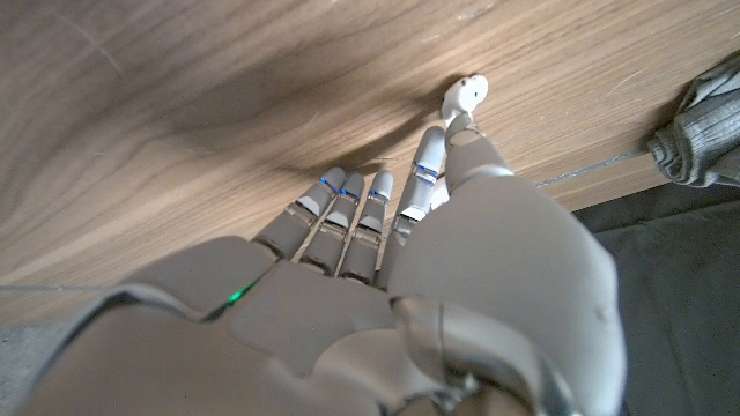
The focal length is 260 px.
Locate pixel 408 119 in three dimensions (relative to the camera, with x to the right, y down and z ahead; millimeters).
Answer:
(21, -54, 154)

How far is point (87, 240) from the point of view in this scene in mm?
198

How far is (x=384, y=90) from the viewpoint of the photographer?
0.437ft

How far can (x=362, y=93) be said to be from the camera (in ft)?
0.432

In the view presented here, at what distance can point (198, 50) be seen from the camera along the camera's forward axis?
0.099 meters

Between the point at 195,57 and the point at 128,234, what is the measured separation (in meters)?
0.171

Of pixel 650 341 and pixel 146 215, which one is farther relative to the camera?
pixel 650 341

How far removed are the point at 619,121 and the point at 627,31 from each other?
105 mm

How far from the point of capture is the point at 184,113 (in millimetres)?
122

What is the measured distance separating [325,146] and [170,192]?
0.346 ft

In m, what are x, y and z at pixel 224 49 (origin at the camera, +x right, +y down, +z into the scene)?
(-0.059, -0.061, 0.101)

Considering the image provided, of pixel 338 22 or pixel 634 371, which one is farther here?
pixel 634 371

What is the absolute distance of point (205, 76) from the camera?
109mm

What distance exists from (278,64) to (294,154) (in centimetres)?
5.6

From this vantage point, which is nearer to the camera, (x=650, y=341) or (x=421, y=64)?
(x=421, y=64)

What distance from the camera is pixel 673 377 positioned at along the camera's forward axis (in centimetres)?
45.7

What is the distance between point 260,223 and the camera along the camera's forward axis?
0.754ft

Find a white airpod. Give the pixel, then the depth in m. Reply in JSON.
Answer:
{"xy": [463, 95], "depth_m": 0.132}
